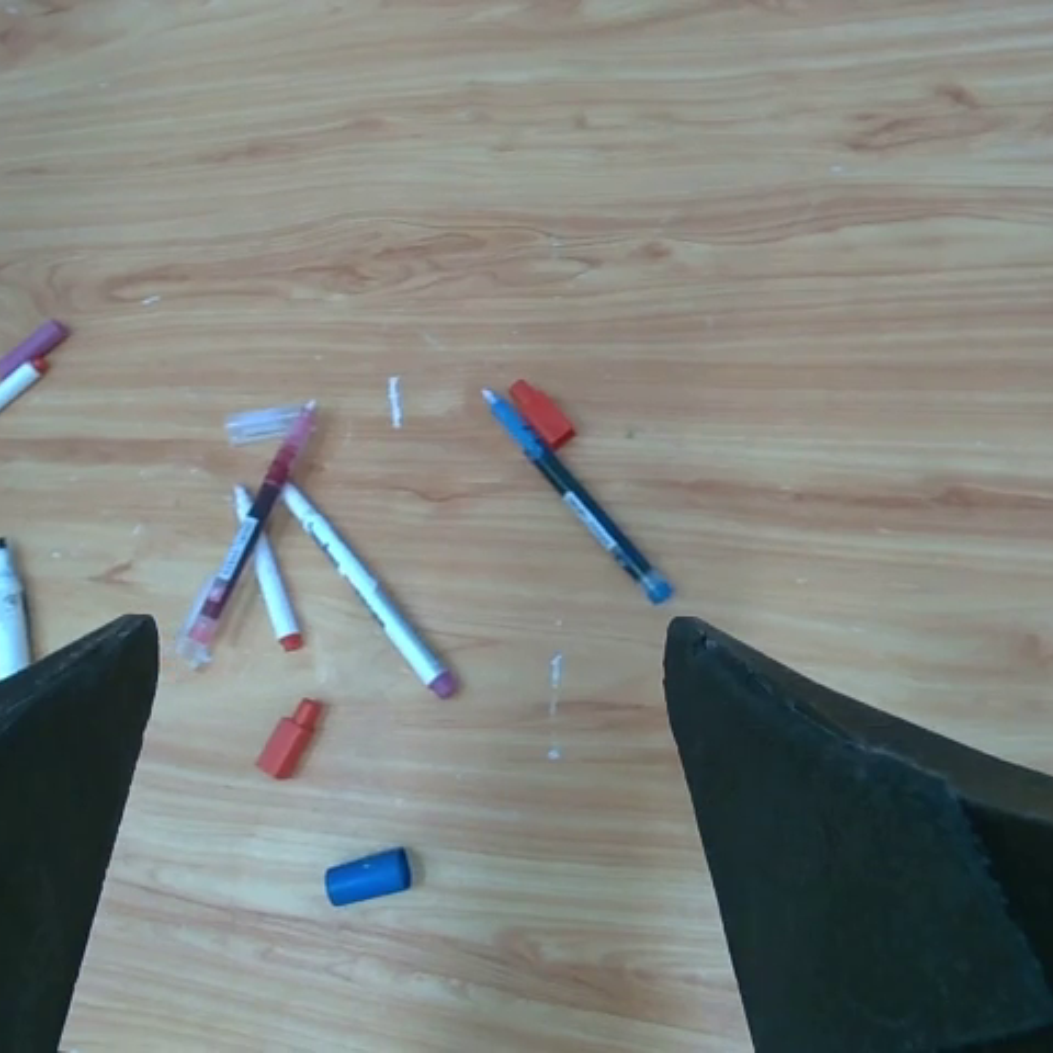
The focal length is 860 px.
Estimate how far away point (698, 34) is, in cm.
40.9
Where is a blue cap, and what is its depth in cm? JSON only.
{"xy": [371, 880], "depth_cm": 32.5}
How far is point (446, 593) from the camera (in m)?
0.364
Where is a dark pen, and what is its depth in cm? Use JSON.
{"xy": [575, 494], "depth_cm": 35.2}
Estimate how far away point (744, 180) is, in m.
0.381
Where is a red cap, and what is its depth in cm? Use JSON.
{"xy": [286, 740], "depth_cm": 35.2}
